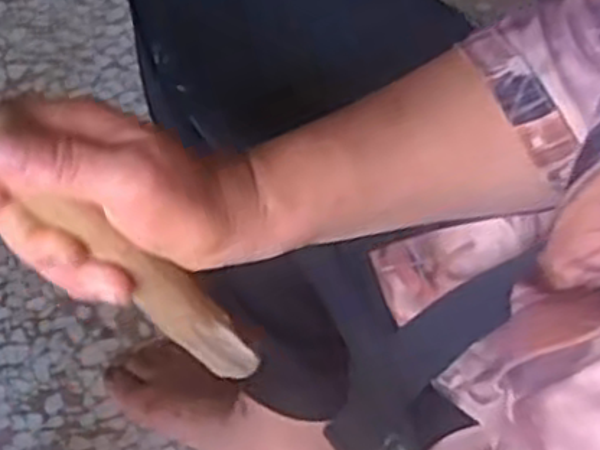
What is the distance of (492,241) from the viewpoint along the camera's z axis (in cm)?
46.3

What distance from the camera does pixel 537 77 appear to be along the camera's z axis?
401 mm

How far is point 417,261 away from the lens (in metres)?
0.470

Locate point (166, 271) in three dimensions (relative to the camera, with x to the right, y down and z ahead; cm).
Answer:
(-5.7, 2.0, 38.3)

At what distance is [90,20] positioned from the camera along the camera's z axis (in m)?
1.011

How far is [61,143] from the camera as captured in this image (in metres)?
0.335

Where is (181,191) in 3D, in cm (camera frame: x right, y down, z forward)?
(-4.6, -1.3, 34.4)

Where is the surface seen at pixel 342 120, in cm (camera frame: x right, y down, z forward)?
(1.5, -4.4, 39.7)

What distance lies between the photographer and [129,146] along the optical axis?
0.341 meters

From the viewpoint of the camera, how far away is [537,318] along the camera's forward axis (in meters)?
0.279

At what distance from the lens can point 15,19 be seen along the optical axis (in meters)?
0.999

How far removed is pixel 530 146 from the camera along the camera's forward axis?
15.78 inches
